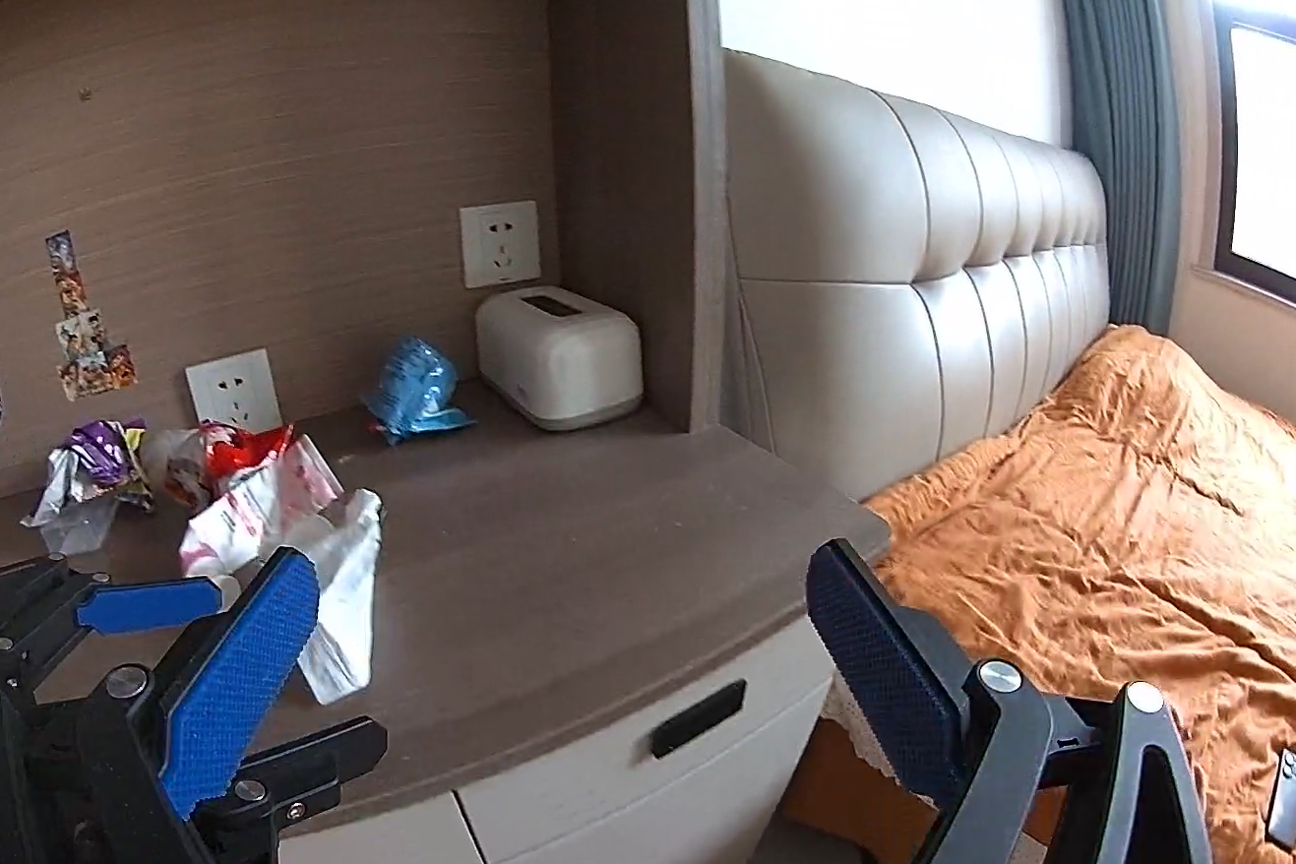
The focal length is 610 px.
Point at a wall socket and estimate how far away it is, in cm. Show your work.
Pixel: (500, 235)
Edge pixels: (497, 204), (504, 282)
Size in pixels = sqrt((504 - 497)^2 + (282 - 204)^2) = 78 px
Actual size: about 8.4 cm
Depth = focal length * actual size / size in pixels = 610 * 8.4 / 78 = 65.7 cm
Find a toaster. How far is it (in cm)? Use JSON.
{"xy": [554, 350], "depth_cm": 50.8}
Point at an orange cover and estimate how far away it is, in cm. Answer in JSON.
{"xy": [1018, 550], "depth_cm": 66.1}
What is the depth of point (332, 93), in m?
0.496
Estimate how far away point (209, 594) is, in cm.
19.4
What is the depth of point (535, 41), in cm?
56.9
